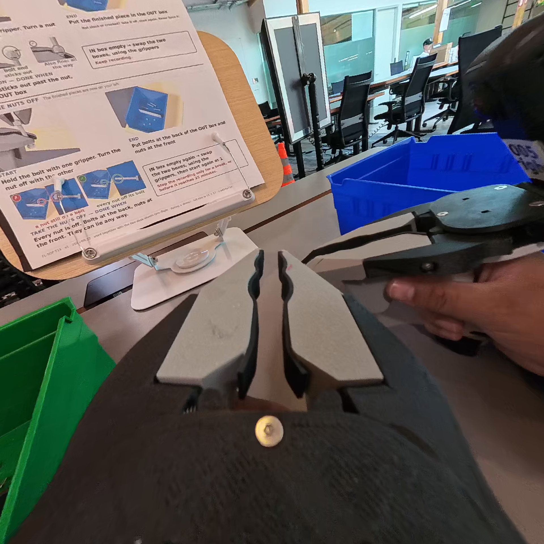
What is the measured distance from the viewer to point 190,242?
513 millimetres

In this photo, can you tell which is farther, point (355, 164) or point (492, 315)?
point (355, 164)

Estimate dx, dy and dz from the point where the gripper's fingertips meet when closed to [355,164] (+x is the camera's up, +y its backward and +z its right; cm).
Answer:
(15.6, -20.8, 13.2)

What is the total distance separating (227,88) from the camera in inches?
12.32

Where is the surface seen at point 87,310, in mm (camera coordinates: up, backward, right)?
(-66, -388, -314)

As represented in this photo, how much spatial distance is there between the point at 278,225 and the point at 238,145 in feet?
0.631

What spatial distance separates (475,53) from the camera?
1.546m

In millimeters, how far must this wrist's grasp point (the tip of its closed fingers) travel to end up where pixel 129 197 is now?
219

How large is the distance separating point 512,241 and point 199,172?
0.305 meters

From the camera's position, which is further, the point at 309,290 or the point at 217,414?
the point at 309,290

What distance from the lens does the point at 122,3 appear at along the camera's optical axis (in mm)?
279

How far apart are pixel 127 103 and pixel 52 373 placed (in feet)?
0.973

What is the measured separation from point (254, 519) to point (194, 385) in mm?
32

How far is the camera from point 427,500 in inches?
1.60

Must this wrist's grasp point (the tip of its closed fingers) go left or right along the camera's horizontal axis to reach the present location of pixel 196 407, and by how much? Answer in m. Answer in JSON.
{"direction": "left", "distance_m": 0.020}

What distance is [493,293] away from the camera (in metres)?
0.131

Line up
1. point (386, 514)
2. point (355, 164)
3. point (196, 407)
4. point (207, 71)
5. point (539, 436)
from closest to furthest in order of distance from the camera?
point (386, 514)
point (196, 407)
point (539, 436)
point (207, 71)
point (355, 164)

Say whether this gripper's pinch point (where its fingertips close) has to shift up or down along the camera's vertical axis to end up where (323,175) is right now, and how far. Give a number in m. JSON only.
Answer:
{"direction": "up", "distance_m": 0.276}

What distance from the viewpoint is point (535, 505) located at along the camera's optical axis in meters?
0.125

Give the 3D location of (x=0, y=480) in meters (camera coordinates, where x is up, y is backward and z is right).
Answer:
(-0.178, -0.195, -0.232)

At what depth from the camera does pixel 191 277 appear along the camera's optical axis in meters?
0.386

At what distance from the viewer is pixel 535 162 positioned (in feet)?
0.406

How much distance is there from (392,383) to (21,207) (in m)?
0.362

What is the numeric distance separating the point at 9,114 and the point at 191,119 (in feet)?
0.598

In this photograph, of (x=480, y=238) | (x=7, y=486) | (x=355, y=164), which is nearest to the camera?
(x=480, y=238)

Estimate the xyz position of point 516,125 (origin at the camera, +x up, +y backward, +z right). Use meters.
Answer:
(0.074, -0.115, 0.123)
